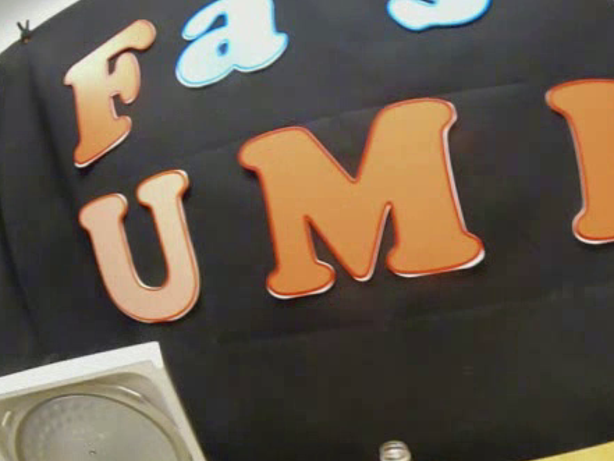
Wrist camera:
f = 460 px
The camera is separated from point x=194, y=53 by 32 inches.
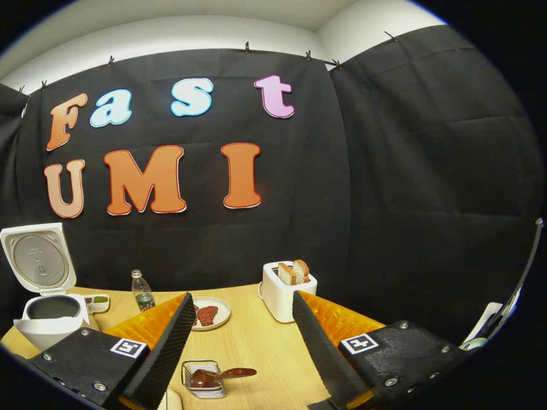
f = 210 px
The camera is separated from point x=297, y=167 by 36 inches.
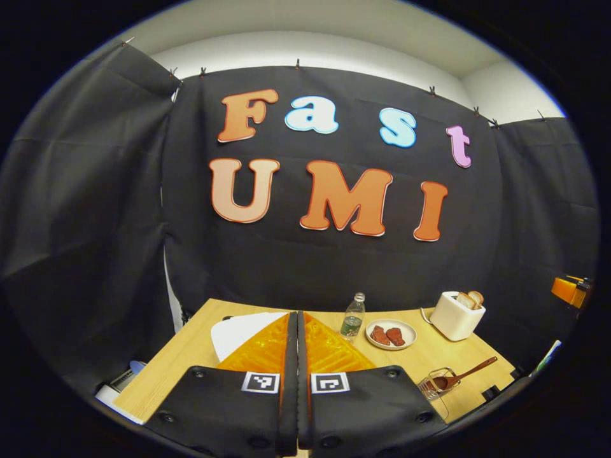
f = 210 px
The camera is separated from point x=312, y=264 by 33 inches.
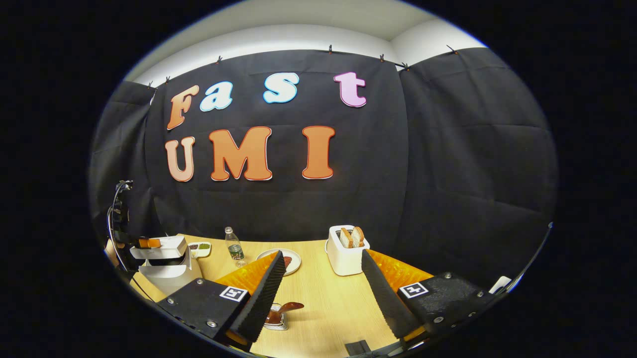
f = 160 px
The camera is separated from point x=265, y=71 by 26 inches.
